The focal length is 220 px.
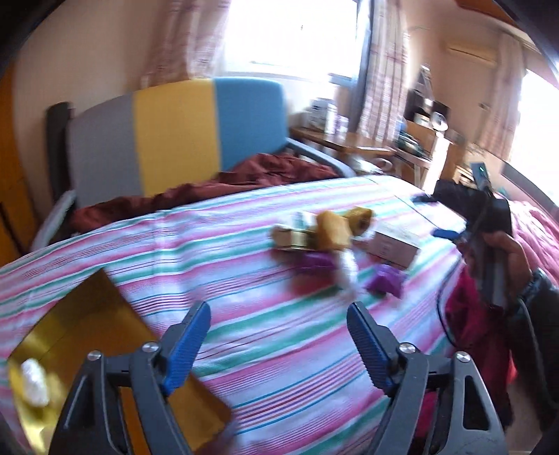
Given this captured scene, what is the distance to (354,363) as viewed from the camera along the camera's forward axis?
0.713ft

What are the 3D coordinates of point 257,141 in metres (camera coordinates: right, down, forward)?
(-0.100, -0.506, 0.970)

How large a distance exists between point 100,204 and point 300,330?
25.28 inches

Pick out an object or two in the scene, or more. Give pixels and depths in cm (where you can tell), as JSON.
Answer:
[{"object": "maroon cloth", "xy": [245, 175], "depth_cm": 65.4}, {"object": "gold tray", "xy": [87, 333]}, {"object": "white wad", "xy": [33, 387]}, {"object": "striped bedspread", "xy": [245, 280], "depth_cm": 31.3}]

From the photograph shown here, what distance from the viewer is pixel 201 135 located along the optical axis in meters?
0.835

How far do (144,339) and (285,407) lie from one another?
0.191m

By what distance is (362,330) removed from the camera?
0.092 m

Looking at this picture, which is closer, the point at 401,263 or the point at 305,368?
the point at 305,368

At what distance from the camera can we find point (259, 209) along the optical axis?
47.4cm

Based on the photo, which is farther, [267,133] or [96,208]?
[267,133]

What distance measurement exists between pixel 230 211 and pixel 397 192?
0.559 meters

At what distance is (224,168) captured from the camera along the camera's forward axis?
0.958 m

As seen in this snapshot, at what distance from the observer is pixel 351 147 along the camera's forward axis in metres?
0.995

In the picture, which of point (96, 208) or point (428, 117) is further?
point (428, 117)

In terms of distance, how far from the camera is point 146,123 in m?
0.694

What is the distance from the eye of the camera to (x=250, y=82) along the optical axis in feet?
2.735

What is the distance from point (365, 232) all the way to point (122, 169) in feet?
3.191

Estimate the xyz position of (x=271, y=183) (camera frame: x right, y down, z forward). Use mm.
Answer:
(-19, -191, 661)
